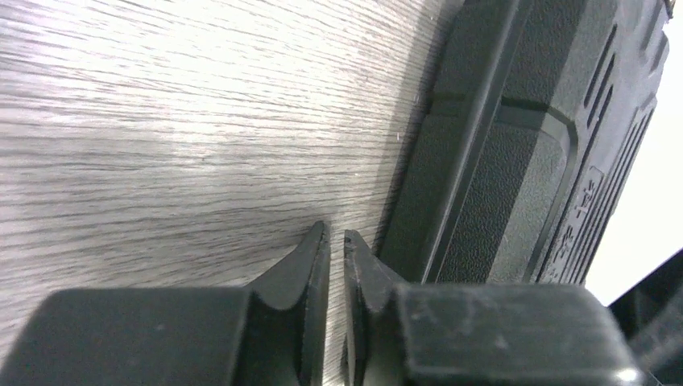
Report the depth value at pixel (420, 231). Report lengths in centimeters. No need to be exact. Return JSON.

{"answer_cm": 16}

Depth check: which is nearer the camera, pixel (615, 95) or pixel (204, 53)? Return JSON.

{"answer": "pixel (204, 53)"}

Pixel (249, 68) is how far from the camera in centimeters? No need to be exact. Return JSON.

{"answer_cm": 11}

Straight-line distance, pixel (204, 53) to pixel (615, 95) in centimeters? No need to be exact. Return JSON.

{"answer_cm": 18}

